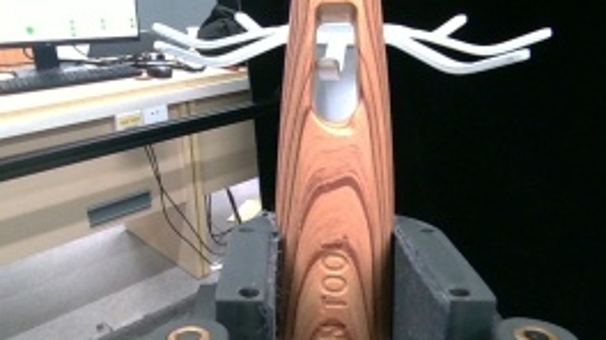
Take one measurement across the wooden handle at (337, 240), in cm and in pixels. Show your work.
Real size ≈ 2.0 cm
Opposite edges: (285, 240), (389, 240)
Size in pixels = 389 - 285 = 104 px
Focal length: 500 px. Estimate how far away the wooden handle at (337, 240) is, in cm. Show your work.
Depth = focal length · real size / size in pixels = 500 · 2.0 / 104 = 9.6 cm
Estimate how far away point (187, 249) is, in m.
1.80
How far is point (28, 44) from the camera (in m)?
1.49
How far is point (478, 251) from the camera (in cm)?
128.7
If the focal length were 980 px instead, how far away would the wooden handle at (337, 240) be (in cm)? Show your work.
Depth = focal length · real size / size in pixels = 980 · 2.0 / 104 = 18.8 cm
